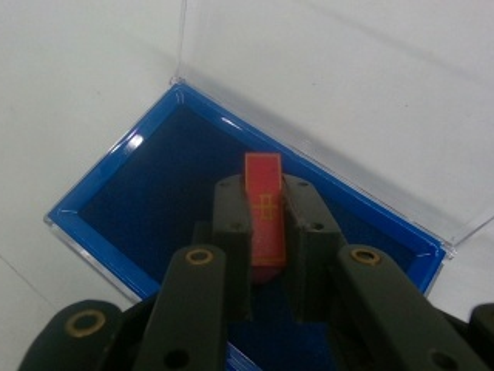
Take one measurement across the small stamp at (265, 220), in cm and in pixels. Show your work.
Real size ≈ 3.7 cm
Endpoints: (261, 153), (270, 276)
Size in the image = √((270 - 261)² + (276 - 153)²) = 123 px
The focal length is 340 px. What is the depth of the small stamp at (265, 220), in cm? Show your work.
Distance from the camera = focal length × real size / size in the image = 340 × 3.7 / 123 = 10.2 cm
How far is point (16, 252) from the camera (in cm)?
14.5
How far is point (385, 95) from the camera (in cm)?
17.0
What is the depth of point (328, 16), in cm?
19.2
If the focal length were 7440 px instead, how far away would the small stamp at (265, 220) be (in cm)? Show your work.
Distance from the camera = focal length × real size / size in the image = 7440 × 3.7 / 123 = 223.8 cm
